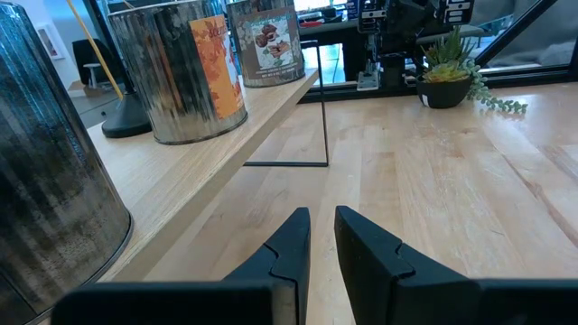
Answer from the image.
Compute the up-down displacement of the tin can at (172, 34) from the gripper's pointing axis in the gripper's frame.
0.069 m up in the tool frame.
Looking at the image, is the tin can at (172, 34) situated on the gripper's left or right?
It's left for the tin can at (172, 34).
What's the along-axis gap between the gripper tips and the tin can at (172, 34)?
That'd be 0.092 m.
